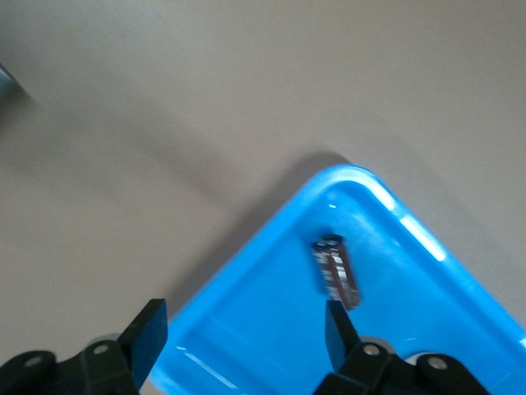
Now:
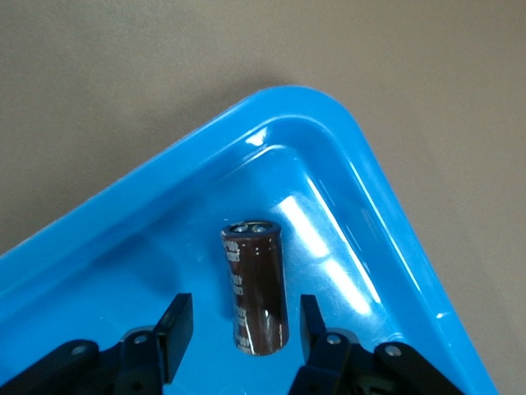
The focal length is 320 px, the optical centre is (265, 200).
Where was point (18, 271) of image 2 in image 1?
[218, 287]
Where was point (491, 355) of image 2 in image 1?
[506, 292]
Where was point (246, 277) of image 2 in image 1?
[330, 270]
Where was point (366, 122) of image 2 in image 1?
[385, 163]
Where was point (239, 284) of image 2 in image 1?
[327, 274]
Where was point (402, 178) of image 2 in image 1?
[416, 191]
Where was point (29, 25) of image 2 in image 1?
[190, 160]
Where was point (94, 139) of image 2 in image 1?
[231, 209]
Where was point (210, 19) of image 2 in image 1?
[281, 129]
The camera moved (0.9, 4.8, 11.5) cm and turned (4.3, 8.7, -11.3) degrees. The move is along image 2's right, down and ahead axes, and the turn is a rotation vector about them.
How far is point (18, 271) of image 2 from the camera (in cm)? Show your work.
In image 1: (218, 287)
Lens distortion: small
With the camera's turn undone = (218, 287) rotated by (-4.3, -8.7, 11.3) degrees = (145, 301)
Disparity in x = 145 - 18 = 127 px
Pixels from centre = 145 - 265 = -120 px
Depth = (focal length * move right - pixels from centre * move ahead) / disparity = (320 * 0.9 - (-120) * 11.5) / 127 = (288 - (-1380)) / 127 = 1668 / 127 = 13.1 cm
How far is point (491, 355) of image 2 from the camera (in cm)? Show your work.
In image 1: (506, 292)
Lens distortion: small
With the camera's turn undone = (506, 292) rotated by (-4.3, -8.7, 11.3) degrees = (420, 347)
Disparity in x = 420 - 491 = -71 px
Pixels from centre = 420 - 265 = 155 px
Depth = (focal length * move right - pixels from centre * move ahead) / disparity = (320 * 0.9 - 155 * 11.5) / (-71) = (288 - 1782.5) / (-71) = -1494.5 / (-71) = 21.0 cm
